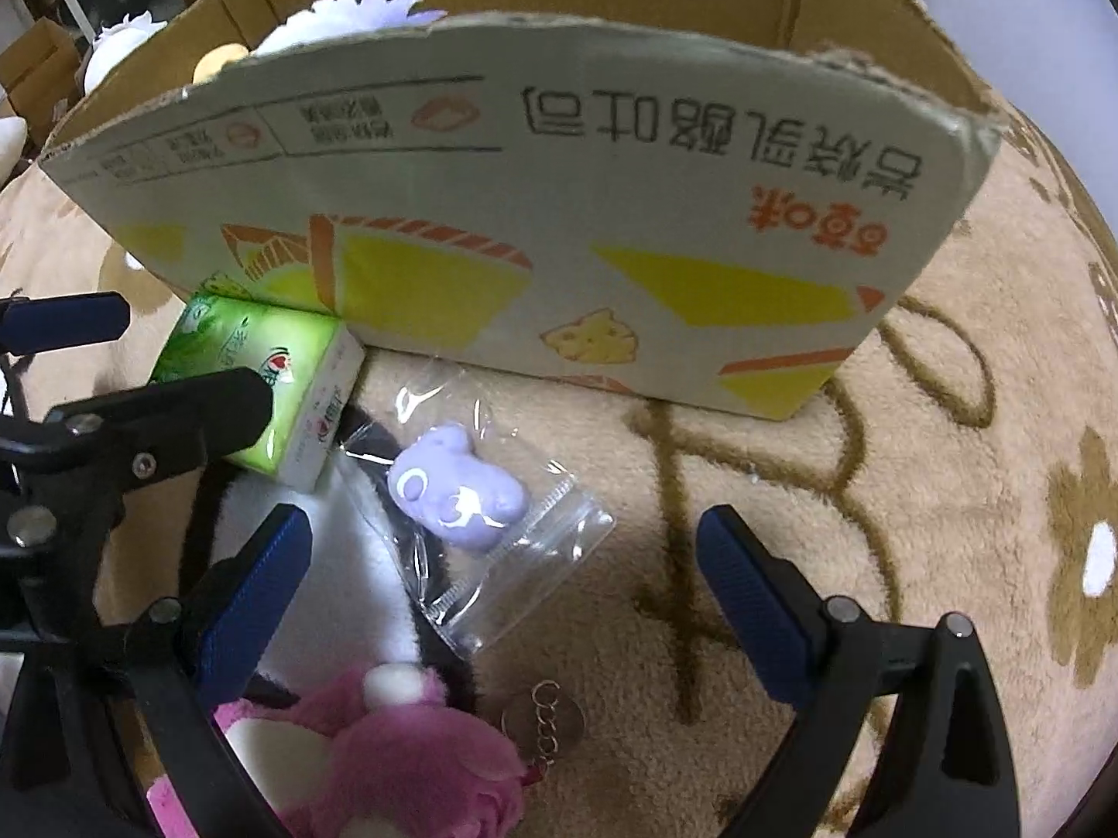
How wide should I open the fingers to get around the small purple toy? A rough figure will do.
1 inch
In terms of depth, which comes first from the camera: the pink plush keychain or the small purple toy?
the pink plush keychain
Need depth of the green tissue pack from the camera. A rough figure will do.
5 inches
